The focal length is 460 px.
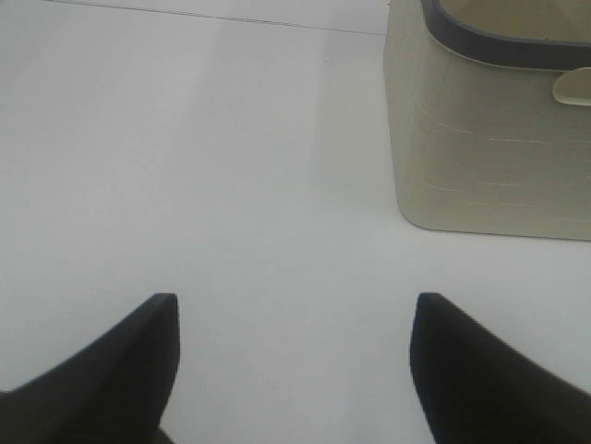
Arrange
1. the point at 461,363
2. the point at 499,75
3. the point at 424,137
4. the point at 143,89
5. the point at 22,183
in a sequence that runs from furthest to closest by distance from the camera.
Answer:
1. the point at 143,89
2. the point at 22,183
3. the point at 424,137
4. the point at 499,75
5. the point at 461,363

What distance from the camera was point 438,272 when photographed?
0.43 m

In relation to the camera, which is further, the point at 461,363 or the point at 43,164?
the point at 43,164

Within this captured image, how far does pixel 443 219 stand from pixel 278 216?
0.16 meters

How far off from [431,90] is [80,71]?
471mm

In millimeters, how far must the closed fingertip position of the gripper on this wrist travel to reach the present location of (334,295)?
299

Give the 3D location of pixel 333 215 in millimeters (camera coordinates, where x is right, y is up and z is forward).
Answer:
(39, -9, 474)

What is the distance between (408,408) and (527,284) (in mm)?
170

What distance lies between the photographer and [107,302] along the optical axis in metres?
0.40

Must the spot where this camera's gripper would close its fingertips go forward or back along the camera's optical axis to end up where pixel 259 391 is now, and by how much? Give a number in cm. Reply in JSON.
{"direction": "forward", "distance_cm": 23.6}

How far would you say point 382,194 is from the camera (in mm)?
494

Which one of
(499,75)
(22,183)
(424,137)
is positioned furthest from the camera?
(22,183)

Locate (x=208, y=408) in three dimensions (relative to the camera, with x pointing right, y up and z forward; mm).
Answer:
(-65, -151, 347)

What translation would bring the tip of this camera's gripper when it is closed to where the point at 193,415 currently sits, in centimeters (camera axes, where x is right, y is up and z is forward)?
(-7.6, -12.3, 22.3)

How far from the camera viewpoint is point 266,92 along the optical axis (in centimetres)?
60.1

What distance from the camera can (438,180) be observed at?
0.41 meters

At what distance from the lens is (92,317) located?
0.39m

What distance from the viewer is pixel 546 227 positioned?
446 millimetres

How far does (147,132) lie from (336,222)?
0.25m

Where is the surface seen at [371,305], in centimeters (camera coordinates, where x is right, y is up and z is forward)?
(6.7, -8.8, 40.8)

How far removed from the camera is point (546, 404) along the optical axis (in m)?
0.07

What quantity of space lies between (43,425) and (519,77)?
0.33 m

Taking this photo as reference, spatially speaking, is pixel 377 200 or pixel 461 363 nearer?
pixel 461 363

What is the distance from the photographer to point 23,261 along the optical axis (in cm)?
42.2

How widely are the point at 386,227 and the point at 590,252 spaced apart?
7.80 inches

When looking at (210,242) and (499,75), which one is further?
(210,242)

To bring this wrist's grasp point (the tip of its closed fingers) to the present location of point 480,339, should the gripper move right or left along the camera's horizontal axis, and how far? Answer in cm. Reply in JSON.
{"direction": "right", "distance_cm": 3.7}
